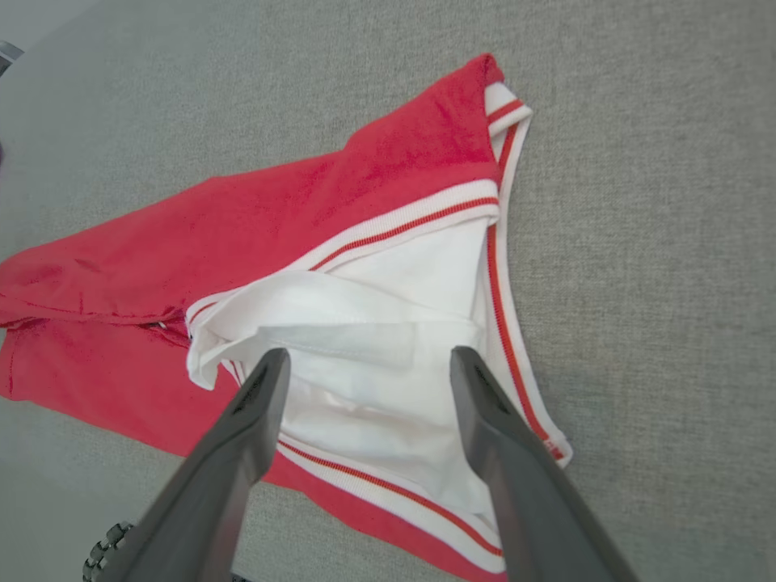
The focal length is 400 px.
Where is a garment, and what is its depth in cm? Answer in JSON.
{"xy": [328, 255], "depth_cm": 17.3}
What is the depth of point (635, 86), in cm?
14.8
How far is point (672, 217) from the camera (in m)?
0.14
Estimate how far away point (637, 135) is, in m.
0.15
